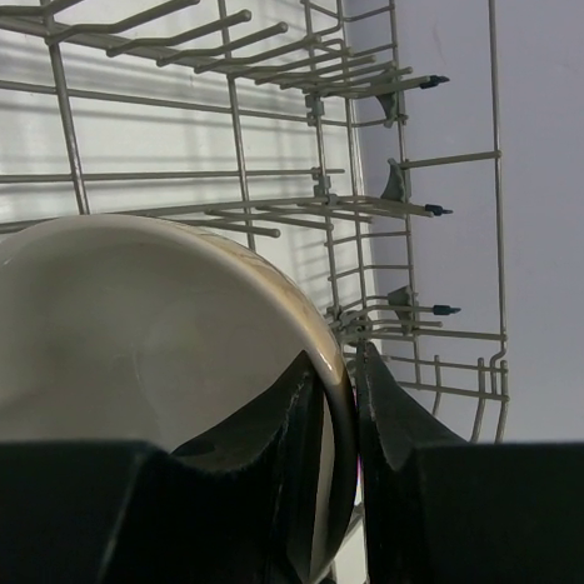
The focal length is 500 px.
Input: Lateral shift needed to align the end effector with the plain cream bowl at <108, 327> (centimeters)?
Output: left 7.8 cm
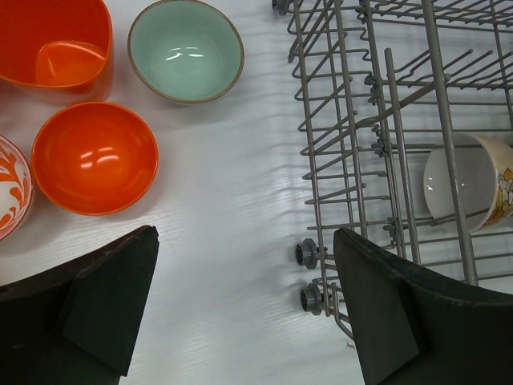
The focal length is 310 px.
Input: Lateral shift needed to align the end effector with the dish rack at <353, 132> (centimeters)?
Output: right 8.3 cm
